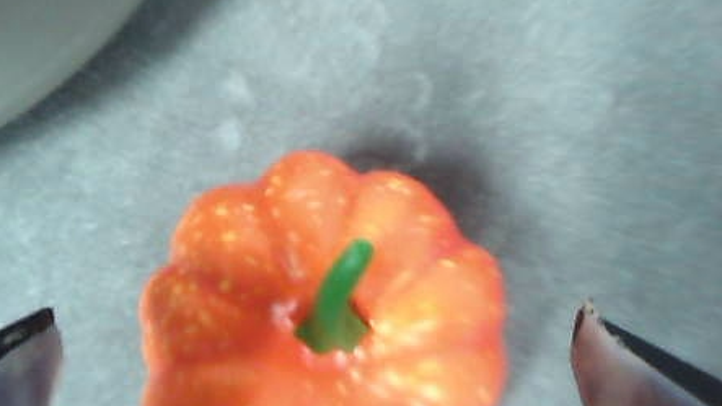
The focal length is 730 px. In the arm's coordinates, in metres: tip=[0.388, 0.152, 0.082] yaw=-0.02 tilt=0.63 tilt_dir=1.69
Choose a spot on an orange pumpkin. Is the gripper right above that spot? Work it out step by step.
Orange pumpkin: at (326, 375)
Where the gripper would land: (323, 332)
Gap right in the image ≈ 0.000 m
Gap up in the image ≈ -0.009 m
Image right, in the arm's axes = (cos(yaw), sin(yaw)) = (cos(-0.02), sin(-0.02)) = (1.000, -0.020)
Image up, in the arm's axes = (-sin(yaw), cos(yaw)) = (0.020, 1.000)
Move = gap right × image right + gap up × image up = 0.000 × (1.000, -0.020) + (-0.009) × (0.020, 1.000) = (0.000, -0.009) m
Goal = tip + move = (0.388, 0.152) + (0.000, -0.009) = (0.388, 0.143) m
Distance to move = √(0.000² + (-0.009)²) = 0.009 m
Lined up (within 0.02 m)? 0.009 < 0.02, so yes
